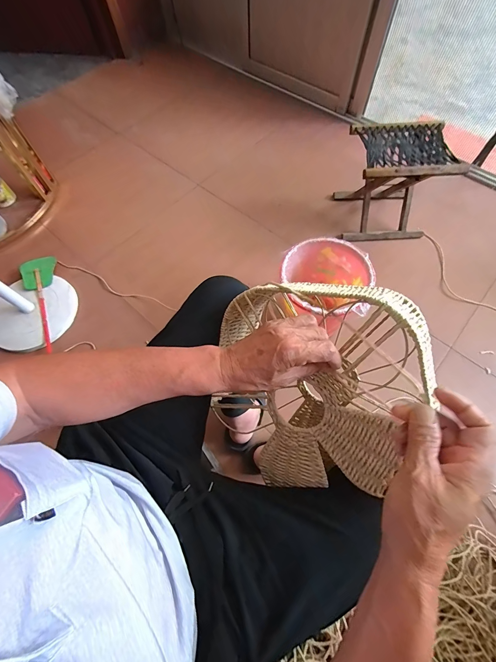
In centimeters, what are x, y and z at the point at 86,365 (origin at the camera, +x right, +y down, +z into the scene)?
(-18.1, 3.9, 32.7)

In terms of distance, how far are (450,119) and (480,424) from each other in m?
2.068

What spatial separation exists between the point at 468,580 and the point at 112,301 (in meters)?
1.243

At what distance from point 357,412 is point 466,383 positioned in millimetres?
730

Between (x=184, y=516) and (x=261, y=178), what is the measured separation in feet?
4.169

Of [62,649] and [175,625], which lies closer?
[62,649]

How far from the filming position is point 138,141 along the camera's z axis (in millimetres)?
1440

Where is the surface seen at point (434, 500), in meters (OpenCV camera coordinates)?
(0.151, 0.138, 0.237)

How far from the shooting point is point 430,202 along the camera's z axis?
43.79 inches

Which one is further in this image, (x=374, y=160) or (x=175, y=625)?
(x=374, y=160)

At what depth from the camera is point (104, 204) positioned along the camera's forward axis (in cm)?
119.2

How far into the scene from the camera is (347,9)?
1168mm

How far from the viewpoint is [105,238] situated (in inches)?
46.23

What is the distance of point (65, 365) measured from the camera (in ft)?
1.051

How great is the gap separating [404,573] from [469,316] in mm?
1005

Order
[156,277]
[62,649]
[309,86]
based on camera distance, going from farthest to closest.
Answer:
[309,86] → [156,277] → [62,649]

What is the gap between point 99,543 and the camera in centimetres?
26.5

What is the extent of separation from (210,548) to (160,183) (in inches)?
51.10

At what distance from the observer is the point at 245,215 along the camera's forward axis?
1.245 m

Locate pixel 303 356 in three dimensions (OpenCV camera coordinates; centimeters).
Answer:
(6.1, 2.9, 32.4)

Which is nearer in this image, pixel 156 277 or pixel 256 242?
pixel 156 277

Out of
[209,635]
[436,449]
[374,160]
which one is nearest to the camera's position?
[436,449]

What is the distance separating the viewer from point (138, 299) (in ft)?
3.414
